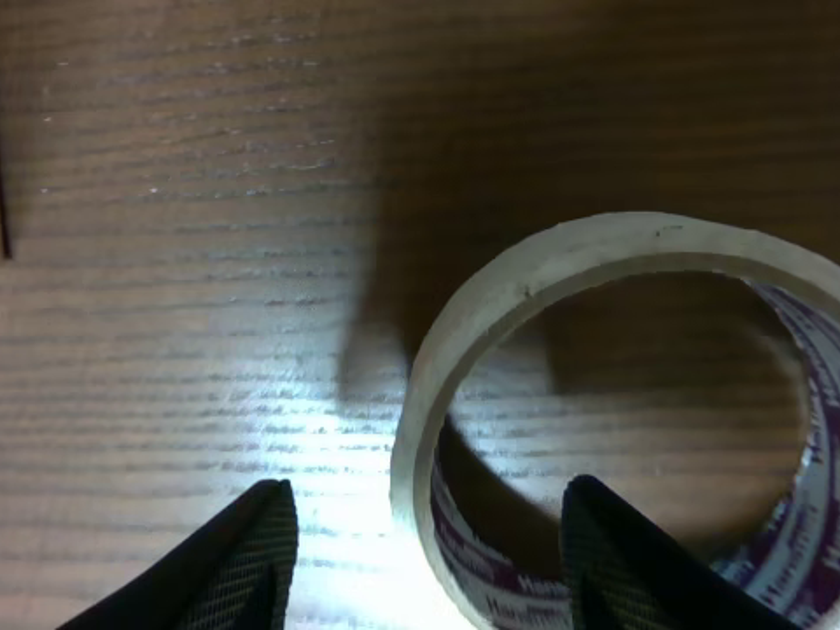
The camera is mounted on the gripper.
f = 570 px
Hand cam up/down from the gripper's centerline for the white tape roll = down
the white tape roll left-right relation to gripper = right
